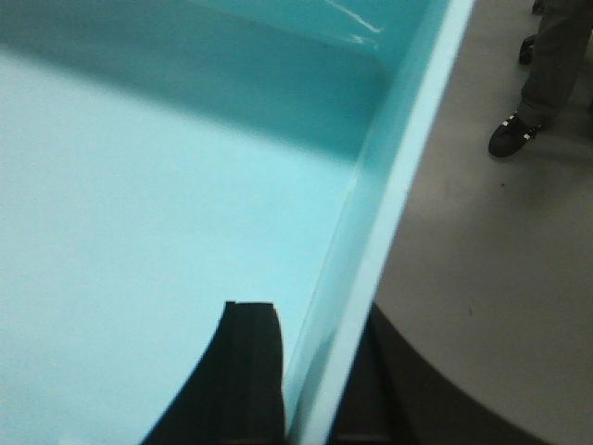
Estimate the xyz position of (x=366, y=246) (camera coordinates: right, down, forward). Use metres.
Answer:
(0.016, 0.009, 0.104)

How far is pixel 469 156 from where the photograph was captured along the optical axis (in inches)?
54.08

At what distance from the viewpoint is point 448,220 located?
4.240 feet

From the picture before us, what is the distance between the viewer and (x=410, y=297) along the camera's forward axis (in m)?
1.23

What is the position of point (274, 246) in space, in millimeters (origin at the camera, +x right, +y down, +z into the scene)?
(-9, 16, 191)

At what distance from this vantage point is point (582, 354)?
3.944 feet

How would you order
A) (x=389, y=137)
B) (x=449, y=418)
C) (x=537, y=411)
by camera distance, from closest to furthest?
(x=449, y=418)
(x=389, y=137)
(x=537, y=411)

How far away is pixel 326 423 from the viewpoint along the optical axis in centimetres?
7.6

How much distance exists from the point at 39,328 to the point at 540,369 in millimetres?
1297

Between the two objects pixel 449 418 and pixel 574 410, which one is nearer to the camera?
pixel 449 418

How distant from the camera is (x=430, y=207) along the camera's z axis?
1.31m

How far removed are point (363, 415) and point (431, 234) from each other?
1.25 meters

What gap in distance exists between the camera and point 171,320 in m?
0.19

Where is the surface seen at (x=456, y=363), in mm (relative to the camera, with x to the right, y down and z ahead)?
(412, 403, 1186)

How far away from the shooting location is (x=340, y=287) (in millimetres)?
122

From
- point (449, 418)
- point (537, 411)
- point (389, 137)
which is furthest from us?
point (537, 411)

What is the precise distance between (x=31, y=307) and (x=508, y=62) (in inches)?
62.77

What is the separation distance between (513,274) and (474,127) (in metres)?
0.46

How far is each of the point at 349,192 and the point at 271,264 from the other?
1.74 inches

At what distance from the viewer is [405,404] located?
7.2 cm

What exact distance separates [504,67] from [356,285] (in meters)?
1.60

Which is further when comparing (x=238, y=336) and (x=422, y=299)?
(x=422, y=299)

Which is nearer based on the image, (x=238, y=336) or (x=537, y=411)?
(x=238, y=336)
